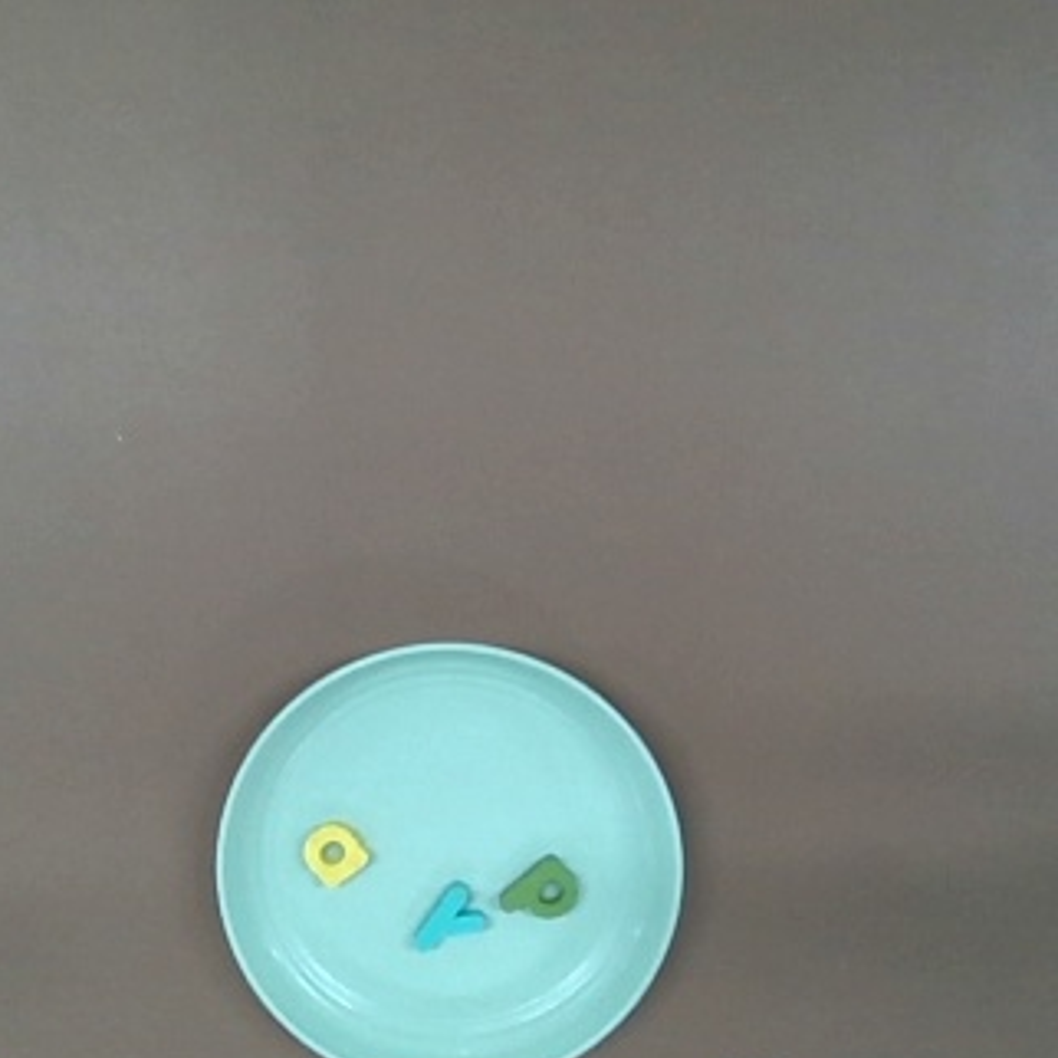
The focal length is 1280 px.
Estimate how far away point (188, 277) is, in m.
0.53
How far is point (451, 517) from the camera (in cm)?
54.3
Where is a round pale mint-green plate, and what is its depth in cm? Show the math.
Pixel: (455, 970)
Opposite edges: (218, 869), (681, 869)
Apparent size = 681 - 218 = 463 px
True size ≈ 19.7 cm
Distance from the camera = focal length * true size / apparent size = 1280 * 19.7 / 463 = 54.5 cm
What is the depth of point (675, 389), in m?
0.53
